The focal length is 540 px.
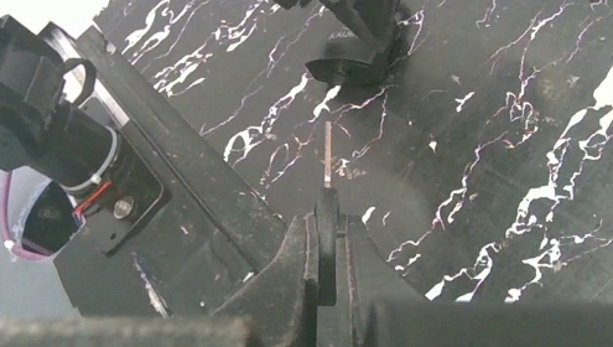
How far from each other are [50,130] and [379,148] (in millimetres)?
255

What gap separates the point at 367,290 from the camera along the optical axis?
0.292 feet

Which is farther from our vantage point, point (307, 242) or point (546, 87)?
point (546, 87)

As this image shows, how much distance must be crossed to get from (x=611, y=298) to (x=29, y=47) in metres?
0.41

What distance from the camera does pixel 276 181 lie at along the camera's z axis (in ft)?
1.23

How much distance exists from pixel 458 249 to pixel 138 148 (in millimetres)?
312

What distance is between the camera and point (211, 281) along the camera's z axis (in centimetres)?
36.6

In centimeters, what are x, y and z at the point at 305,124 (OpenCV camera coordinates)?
(0.0, -3.5, 38.8)

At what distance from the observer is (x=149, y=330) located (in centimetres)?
3.5

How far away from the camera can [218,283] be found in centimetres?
36.3

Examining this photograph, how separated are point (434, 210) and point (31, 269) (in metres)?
0.36

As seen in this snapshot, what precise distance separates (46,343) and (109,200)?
44.8cm

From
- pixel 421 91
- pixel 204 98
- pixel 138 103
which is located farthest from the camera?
pixel 138 103

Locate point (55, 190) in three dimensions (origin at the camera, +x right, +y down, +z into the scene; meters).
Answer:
(-0.232, 0.015, 0.511)

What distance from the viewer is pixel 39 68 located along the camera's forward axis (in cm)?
40.2

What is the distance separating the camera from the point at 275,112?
412 millimetres

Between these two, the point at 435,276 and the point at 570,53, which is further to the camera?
the point at 570,53

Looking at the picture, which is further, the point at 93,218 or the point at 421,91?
the point at 93,218

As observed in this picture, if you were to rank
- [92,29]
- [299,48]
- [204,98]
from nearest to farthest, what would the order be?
[299,48] < [204,98] < [92,29]

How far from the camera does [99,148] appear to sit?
45.5cm

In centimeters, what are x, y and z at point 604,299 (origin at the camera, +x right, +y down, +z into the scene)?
(13.5, 5.7, 23.6)

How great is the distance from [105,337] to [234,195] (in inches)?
14.21

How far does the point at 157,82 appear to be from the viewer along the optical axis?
20.35 inches
